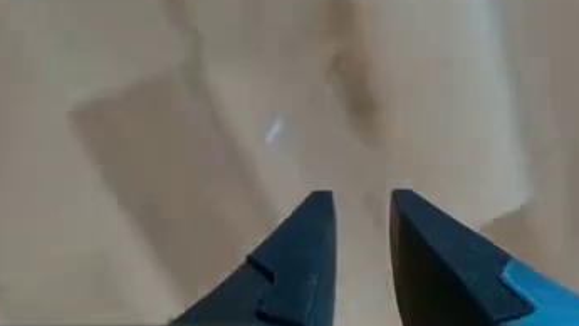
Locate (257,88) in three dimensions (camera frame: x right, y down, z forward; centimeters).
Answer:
(-0.9, -2.3, 16.6)

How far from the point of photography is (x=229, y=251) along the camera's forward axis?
0.19 metres

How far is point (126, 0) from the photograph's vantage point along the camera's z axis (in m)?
0.15

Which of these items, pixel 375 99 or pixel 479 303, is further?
pixel 375 99

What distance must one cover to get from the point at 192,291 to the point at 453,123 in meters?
0.11

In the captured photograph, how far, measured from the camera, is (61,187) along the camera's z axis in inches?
6.52

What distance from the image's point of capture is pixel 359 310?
0.21m

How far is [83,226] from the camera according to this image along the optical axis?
0.17 meters

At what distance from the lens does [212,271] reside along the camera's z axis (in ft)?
0.62

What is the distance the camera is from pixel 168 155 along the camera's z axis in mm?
169

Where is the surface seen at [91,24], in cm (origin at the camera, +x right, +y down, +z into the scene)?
(-5.4, -3.8, 14.8)

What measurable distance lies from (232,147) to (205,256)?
40 millimetres

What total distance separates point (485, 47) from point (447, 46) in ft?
0.05

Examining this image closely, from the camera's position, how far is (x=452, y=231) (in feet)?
0.28

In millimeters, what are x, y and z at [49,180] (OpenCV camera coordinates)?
(-70, 5, 164)

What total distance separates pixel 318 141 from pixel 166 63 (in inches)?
2.14

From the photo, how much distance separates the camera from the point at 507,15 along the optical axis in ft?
0.57

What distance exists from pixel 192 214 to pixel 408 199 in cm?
9.6

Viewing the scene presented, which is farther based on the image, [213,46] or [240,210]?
[240,210]

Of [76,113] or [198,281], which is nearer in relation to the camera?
[76,113]

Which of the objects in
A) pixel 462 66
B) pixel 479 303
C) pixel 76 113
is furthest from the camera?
pixel 462 66

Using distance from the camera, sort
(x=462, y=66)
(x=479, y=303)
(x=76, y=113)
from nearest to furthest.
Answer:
(x=479, y=303) < (x=76, y=113) < (x=462, y=66)

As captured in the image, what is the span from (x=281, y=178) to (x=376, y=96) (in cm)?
4.2
